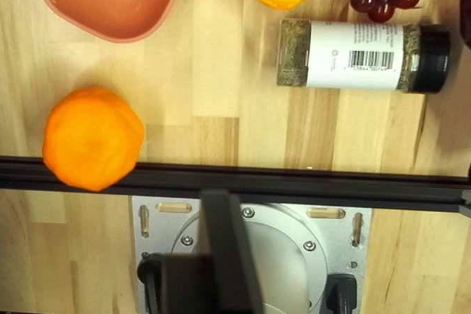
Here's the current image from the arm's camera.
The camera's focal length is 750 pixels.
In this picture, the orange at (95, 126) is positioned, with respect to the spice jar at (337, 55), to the left.
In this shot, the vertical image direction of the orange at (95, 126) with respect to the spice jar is down.
